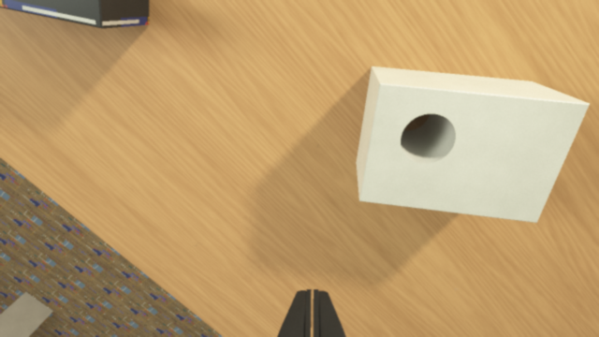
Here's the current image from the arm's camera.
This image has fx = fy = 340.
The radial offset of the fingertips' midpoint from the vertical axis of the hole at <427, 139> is 67 millimetres.
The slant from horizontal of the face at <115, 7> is 90°.
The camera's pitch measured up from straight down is 26°.
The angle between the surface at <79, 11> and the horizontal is 0°.
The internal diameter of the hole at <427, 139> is 29 millimetres.
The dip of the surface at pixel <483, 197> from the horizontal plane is 0°.
